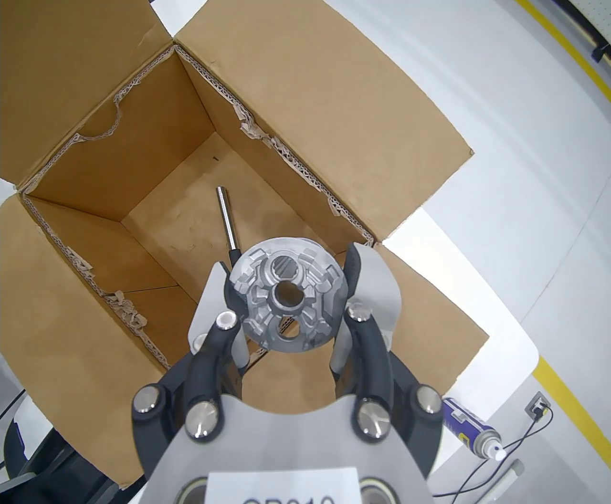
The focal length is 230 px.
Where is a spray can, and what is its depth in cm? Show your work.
Position in the image: (470, 429)
Edge pixels: (461, 442), (481, 419)
Span in pixels = √((481 − 461)² + (442 − 419)²) = 30 px
Actual span ≈ 4.2 cm
Depth = focal length × actual span ÷ span in pixels = 230 × 4.2 ÷ 30 = 32.2 cm
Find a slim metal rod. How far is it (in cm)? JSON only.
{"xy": [226, 217], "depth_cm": 35.5}
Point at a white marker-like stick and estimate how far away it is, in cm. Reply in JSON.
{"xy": [508, 480], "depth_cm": 90.8}
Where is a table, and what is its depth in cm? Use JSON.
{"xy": [493, 299], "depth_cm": 38.3}
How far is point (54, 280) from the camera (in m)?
0.205
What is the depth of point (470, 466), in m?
0.913
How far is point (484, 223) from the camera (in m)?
0.999
